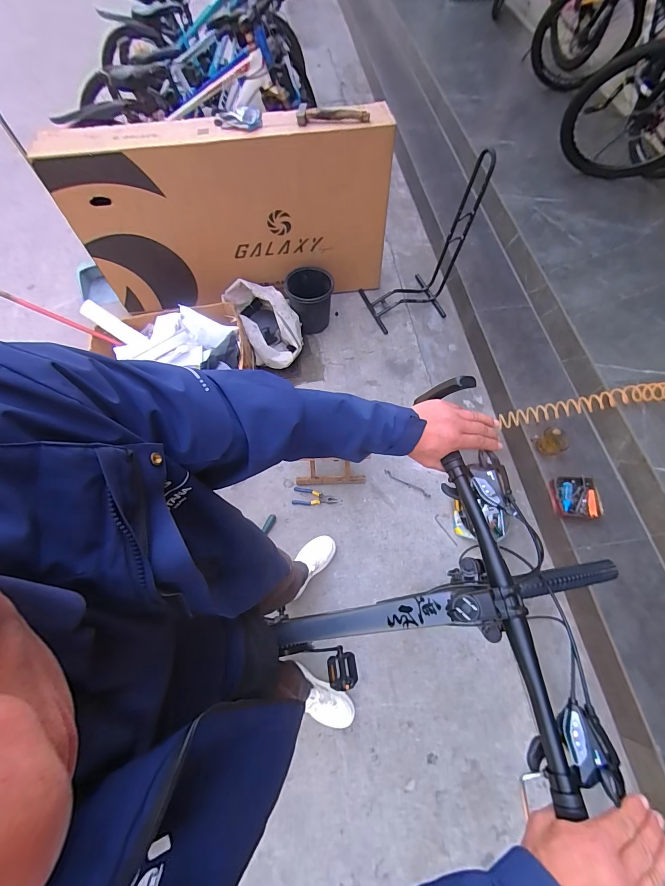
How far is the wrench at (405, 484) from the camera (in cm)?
155.9
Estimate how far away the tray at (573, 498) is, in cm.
137.5
